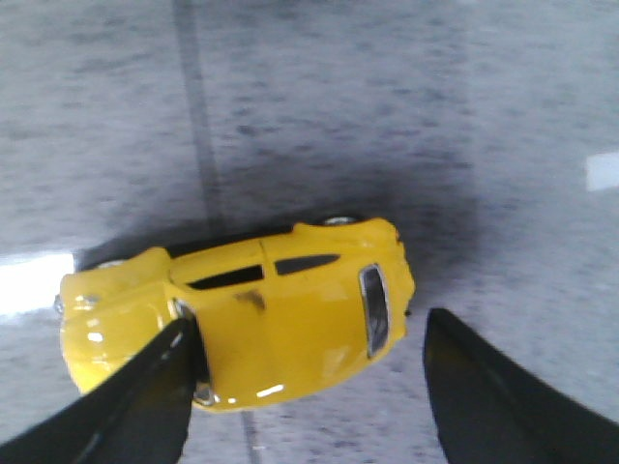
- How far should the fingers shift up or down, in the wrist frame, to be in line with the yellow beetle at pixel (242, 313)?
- up: 11 millimeters
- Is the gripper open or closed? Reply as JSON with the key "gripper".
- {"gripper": "open"}
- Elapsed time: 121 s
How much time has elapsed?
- 121 seconds
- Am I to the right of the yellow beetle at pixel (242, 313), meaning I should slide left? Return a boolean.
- true
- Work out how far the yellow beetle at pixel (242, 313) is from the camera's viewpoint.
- 111 millimeters
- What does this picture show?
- A yellow toy car sits on a mottled grey surface, with two dark gripper fingers at the bottom of the view.
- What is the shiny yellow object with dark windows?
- It is a toy car.
